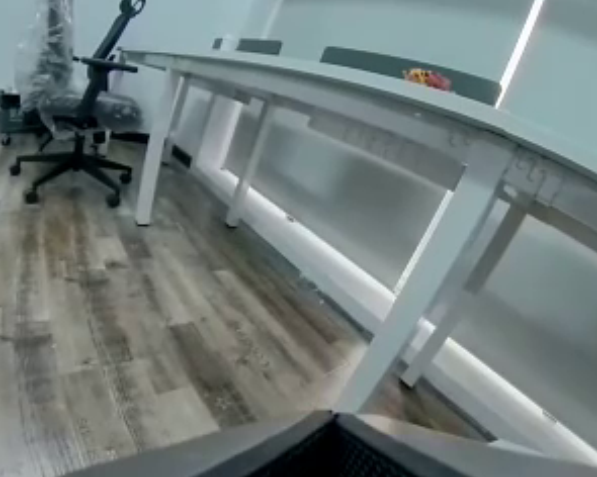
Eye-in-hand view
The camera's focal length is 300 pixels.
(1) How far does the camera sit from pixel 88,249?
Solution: The depth is 101.6 centimetres.
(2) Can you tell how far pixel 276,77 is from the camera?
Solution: It's roughly 63.8 centimetres from the lens.
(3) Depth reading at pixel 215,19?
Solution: Pixel 215,19 sits about 232.1 centimetres away.
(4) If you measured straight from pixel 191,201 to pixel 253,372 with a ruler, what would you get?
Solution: Estimated: 130.6 centimetres.
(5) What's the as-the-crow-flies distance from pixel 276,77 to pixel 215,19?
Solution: Roughly 236.7 centimetres.
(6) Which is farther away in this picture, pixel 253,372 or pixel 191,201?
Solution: My answer is pixel 191,201.
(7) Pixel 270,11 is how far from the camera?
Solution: Roughly 202.3 centimetres from the viewpoint.
